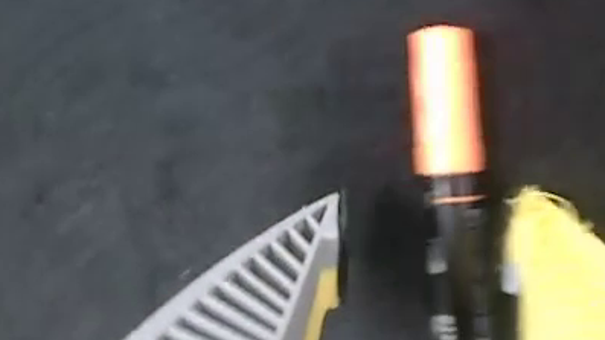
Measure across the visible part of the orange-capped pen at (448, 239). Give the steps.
Actual size ≈ 1.0 cm
Edges: (428, 241), (486, 237)
Size in the image = √((486 - 428)² + (241 - 237)²) = 58 px
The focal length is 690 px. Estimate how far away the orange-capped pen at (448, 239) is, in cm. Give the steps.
Distance from the camera = focal length × actual size / size in the image = 690 × 1.0 / 58 = 11.9 cm
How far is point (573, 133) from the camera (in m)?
0.130
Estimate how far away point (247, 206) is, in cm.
13.7
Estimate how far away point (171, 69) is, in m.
0.140
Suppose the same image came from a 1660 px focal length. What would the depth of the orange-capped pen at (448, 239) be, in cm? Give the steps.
Distance from the camera = focal length × actual size / size in the image = 1660 × 1.0 / 58 = 28.6 cm
